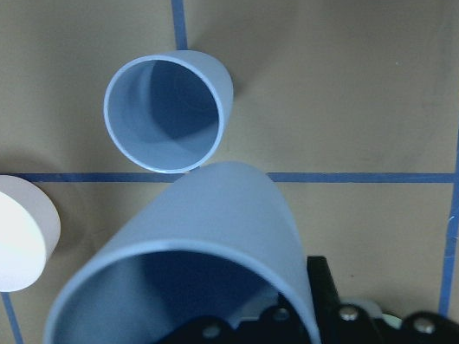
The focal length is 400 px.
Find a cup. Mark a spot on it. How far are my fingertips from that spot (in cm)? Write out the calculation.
Where the fingertips would meet: pixel (302, 282), depth ~ 16.0 cm
Cup: pixel (168, 100), depth ~ 33.7 cm
Forward = object depth - fingertip depth = 33.7 - 16.0 = 17.7 cm
Right of the fingertips ~ -9.9 cm
Down from the fingertips ~ -8.8 cm
Total distance = sqrt(forward**2 + right**2 + down**2) = sqrt(17.7**2 + (-9.9)**2 + (-8.8)**2) = 22.1 cm
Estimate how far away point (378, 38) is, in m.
0.323
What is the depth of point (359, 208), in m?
0.374
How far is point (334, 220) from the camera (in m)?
0.380
